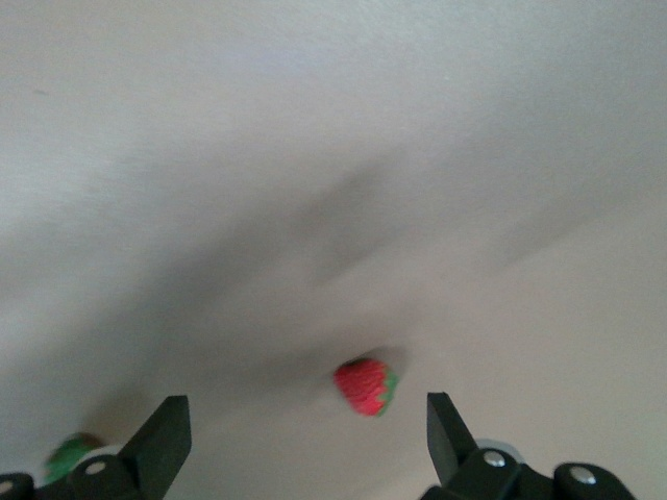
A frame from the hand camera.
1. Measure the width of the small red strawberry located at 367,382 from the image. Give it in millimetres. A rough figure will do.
34
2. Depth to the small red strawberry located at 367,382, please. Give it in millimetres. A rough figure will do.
234
